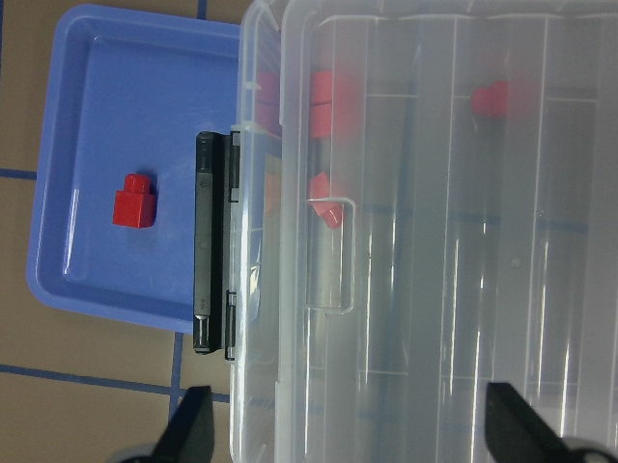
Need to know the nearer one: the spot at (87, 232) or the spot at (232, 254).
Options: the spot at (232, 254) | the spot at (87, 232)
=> the spot at (232, 254)
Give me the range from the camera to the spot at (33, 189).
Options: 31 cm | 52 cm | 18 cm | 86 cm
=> 52 cm
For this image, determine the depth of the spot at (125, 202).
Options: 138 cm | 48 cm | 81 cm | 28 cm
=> 48 cm
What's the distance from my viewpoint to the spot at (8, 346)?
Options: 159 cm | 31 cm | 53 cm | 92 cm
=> 53 cm
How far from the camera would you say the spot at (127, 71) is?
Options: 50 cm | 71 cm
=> 50 cm
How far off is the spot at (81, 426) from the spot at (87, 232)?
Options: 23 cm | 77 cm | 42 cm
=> 23 cm
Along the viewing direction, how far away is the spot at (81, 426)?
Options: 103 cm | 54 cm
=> 54 cm
